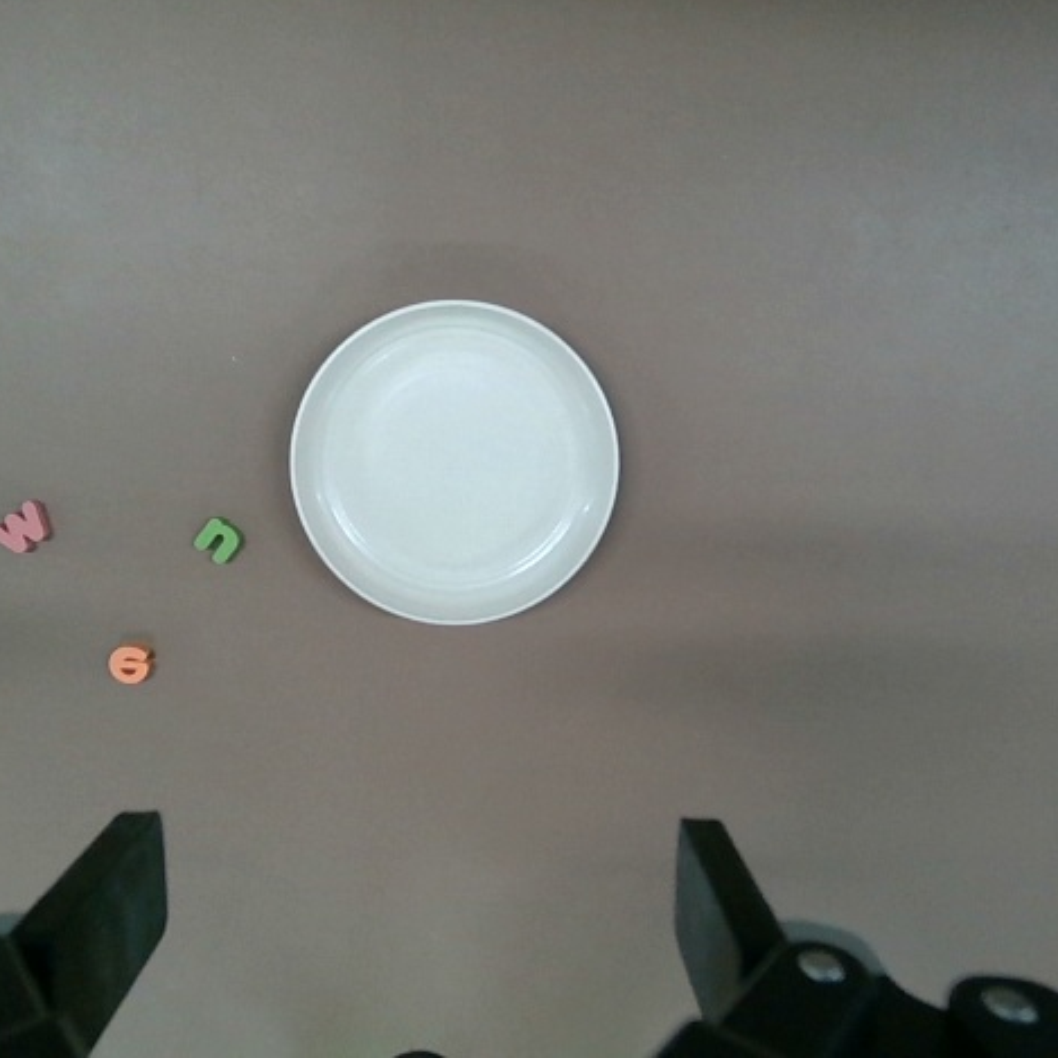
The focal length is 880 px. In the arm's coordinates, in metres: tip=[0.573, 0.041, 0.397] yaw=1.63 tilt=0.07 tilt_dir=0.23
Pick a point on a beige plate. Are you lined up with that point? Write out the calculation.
Beige plate: at (454, 463)
Spot straight below the gripper: (455, 501)
Gap right in the picture ≈ -0.001 m
Gap up in the picture ≈ 0.025 m
Picture right, in the arm's axes = (cos(yaw), sin(yaw)) = (cos(1.63), sin(1.63)) = (-0.059, 0.998)
Picture up, in the arm's axes = (-sin(yaw), cos(yaw)) = (-0.998, -0.059)
Move = gap right · picture right + gap up · picture up = -0.001 · (-0.059, 0.998) + 0.025 · (-0.998, -0.059) = (-0.025, -0.002) m
Goal = tip + move = (0.573, 0.041) + (-0.025, -0.002) = (0.548, 0.039) m
Length of the move = √((-0.025)² + (-0.002)²) = 0.025 m
Lined up (within 0.02 m)? 0.025 ≥ 0.02, so no
